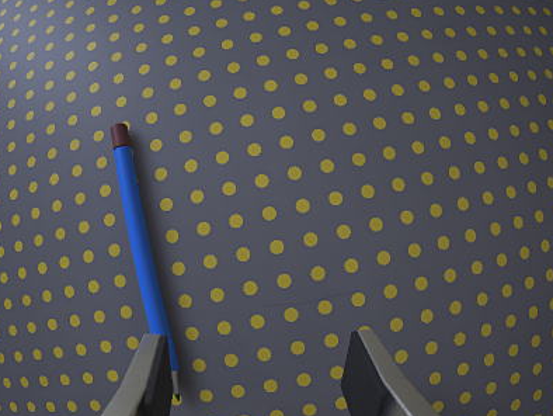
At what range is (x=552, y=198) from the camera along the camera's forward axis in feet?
0.487

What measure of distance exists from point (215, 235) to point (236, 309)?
3.2cm

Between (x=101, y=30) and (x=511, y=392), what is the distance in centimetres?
27.6

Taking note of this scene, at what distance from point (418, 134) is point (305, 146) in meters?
0.052

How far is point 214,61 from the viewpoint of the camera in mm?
164

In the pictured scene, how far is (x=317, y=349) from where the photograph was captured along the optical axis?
0.142m

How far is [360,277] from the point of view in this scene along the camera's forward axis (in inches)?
5.76

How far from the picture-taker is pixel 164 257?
15.0 cm

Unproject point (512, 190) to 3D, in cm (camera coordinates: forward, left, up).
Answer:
(15.0, -11.1, 1.0)

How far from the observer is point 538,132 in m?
0.154

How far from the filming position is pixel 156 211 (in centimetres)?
15.4

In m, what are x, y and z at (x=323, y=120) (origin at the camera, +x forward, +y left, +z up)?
(0.157, -0.021, 0.038)

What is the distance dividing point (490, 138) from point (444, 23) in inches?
2.52

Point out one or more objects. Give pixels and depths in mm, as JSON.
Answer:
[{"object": "pen", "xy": [141, 243], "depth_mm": 144}]

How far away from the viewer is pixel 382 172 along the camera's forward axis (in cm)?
15.3
